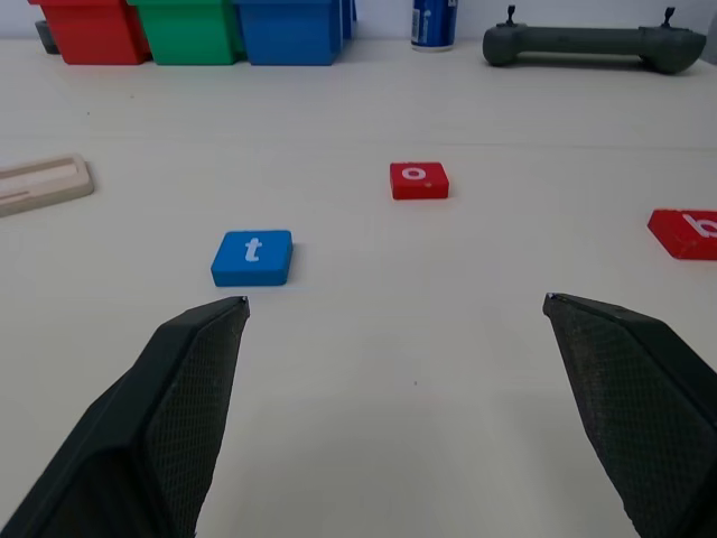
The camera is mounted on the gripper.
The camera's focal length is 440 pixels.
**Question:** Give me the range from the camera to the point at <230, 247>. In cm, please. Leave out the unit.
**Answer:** 19.2

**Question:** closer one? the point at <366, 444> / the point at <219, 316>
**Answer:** point at <219, 316>

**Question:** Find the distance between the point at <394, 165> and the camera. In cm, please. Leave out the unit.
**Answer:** 26.0

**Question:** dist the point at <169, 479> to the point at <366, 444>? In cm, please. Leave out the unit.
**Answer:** 7.0

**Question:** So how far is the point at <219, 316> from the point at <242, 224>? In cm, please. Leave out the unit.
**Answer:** 14.2

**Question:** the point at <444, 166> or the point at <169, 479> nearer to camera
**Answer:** point at <169, 479>

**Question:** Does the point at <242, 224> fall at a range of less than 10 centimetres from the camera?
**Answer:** no

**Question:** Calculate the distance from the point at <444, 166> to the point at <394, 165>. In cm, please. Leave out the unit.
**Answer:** 3.5

